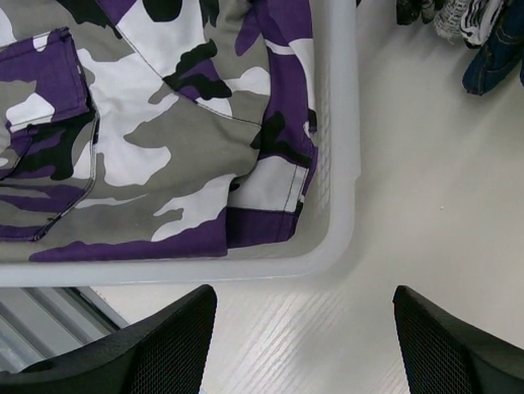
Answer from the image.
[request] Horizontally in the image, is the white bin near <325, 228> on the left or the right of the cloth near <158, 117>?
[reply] right
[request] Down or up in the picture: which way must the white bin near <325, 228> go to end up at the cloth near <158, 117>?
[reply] up
